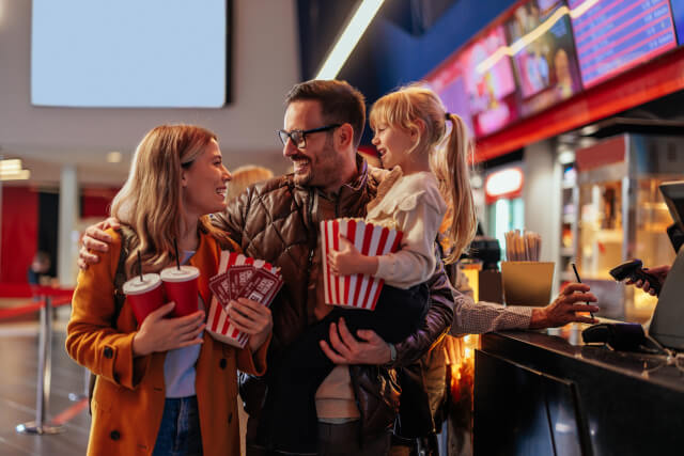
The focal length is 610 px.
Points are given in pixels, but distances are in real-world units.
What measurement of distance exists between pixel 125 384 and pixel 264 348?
391 millimetres

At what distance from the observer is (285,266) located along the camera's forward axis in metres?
1.86

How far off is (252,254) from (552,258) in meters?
6.56

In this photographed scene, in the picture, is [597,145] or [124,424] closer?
[124,424]

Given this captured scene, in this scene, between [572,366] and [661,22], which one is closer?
[572,366]

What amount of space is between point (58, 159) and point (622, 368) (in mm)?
12495

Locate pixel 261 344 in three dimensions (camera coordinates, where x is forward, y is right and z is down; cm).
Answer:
(179, -24, 34)

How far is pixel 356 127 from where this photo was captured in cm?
201

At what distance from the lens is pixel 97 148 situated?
916 centimetres

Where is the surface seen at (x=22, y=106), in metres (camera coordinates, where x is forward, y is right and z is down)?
(8.86, -4.63, -1.77)

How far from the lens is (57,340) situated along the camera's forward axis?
990cm

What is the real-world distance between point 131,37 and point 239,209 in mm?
7430

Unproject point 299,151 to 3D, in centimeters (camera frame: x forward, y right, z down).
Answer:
(190, -13, -24)

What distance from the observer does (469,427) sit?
2188 millimetres

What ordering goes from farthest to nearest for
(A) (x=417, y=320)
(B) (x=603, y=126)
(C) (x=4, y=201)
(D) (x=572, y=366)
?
1. (C) (x=4, y=201)
2. (B) (x=603, y=126)
3. (A) (x=417, y=320)
4. (D) (x=572, y=366)

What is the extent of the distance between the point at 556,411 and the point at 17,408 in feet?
17.7

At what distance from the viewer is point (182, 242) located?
1.86 meters

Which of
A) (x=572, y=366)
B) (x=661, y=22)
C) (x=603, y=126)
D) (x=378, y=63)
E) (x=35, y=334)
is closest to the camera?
(x=572, y=366)

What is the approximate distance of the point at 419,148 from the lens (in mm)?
1892

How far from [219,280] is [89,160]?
11.8 meters

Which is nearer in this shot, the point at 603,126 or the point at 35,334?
the point at 603,126

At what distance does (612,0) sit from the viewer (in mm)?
4484

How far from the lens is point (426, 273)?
1.67 m
